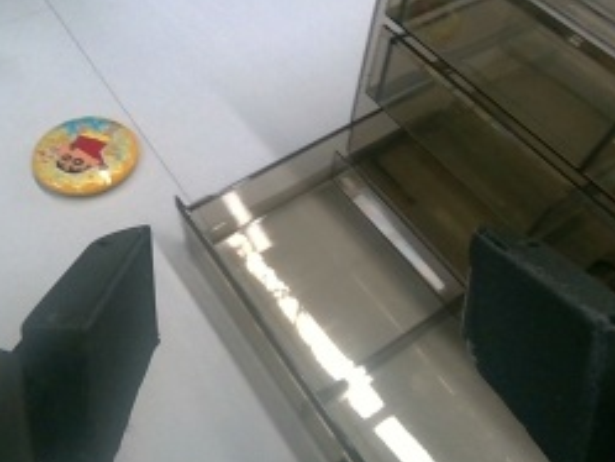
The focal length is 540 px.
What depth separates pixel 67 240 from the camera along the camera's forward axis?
0.20m

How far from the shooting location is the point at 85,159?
21.6 cm

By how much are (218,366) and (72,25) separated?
0.661 feet

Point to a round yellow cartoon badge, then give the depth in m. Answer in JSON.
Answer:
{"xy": [85, 156], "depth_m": 0.217}

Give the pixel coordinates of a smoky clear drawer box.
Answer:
(603, 75)

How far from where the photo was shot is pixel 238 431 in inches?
6.71

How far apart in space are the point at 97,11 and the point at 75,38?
0.02 metres

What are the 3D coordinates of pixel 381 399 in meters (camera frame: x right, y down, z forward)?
(0.024, 0.056, 0.180)

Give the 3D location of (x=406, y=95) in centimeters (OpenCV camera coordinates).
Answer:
(3.3, -4.6, 18.7)

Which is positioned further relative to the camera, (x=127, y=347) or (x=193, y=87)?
(x=193, y=87)

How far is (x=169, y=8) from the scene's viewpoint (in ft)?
0.94

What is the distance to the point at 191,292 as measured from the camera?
19.5 centimetres

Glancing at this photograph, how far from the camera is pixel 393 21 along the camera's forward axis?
6.91 inches

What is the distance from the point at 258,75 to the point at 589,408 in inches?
8.77

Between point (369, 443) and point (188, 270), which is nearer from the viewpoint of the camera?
point (369, 443)

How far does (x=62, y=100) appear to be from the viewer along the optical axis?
0.24m

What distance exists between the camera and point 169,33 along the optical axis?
27.4 centimetres

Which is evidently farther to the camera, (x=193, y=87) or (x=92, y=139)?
(x=193, y=87)

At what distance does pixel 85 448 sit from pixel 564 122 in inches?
5.28
